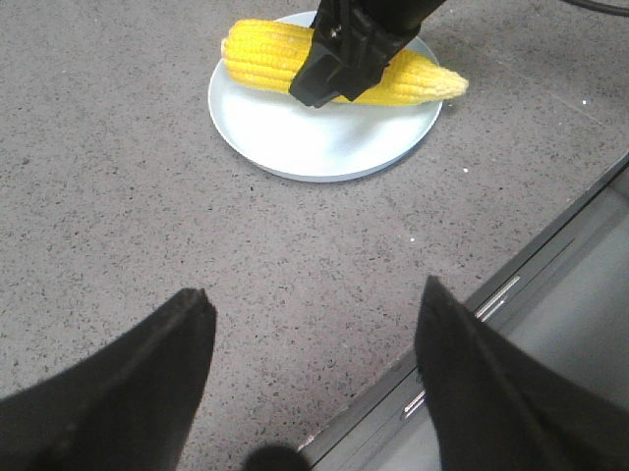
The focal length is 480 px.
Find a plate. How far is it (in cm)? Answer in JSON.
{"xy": [339, 141], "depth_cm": 36.5}
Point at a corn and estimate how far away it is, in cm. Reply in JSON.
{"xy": [265, 53], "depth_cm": 35.9}
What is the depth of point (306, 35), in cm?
36.0
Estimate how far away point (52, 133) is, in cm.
39.6
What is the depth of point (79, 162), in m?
0.377
